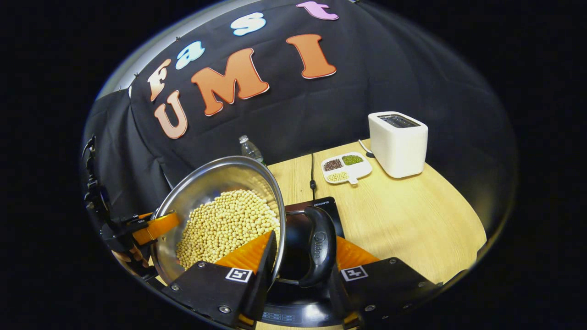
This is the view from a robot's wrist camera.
(1) What's the length of the vector from the bean-filled pot at [215, 192] to the cooktop at [328, 204]? Round it. Reply in plain English.
Solution: Straight-line distance, the bean-filled pot at [215, 192] to the cooktop at [328, 204]: 22 cm.
(2) What's the length of the vector from the surface at [204, 156] to the surface at [350, 152]? Round it. Reply in plain English.
Solution: Straight-line distance, the surface at [204, 156] to the surface at [350, 152]: 74 cm.
(3) What's the length of the vector from the surface at [341, 260] to the surface at [243, 142]? Round it. Reply in plain English.
Solution: Straight-line distance, the surface at [341, 260] to the surface at [243, 142]: 43 cm.
(4) What's the length of the vector from the surface at [395, 89] to the surface at [231, 236]? Round it. Reply in plain English.
Solution: Straight-line distance, the surface at [395, 89] to the surface at [231, 236]: 80 cm.
(5) What depth would a depth sensor at the camera report for the surface at [243, 142]? Round it. Answer in a sentence.
Solution: The depth of the surface at [243, 142] is 43 cm.
